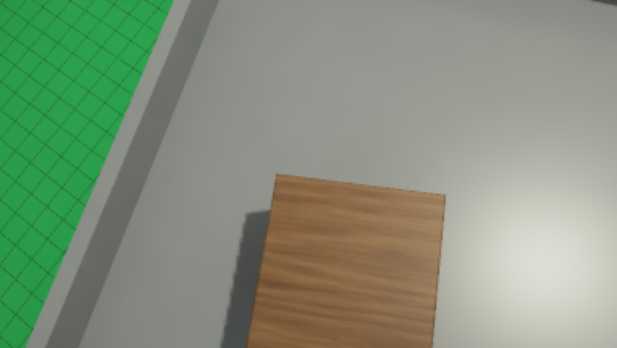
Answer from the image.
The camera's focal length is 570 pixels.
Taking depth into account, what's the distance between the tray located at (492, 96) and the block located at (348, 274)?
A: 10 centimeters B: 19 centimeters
A
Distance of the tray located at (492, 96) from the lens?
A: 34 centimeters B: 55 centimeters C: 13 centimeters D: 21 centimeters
D
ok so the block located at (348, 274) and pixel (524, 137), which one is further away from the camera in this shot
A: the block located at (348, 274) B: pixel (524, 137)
B
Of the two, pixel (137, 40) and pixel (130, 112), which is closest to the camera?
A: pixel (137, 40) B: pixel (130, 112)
B
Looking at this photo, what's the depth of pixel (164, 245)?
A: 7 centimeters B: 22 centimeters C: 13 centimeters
B
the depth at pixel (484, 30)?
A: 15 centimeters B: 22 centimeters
B
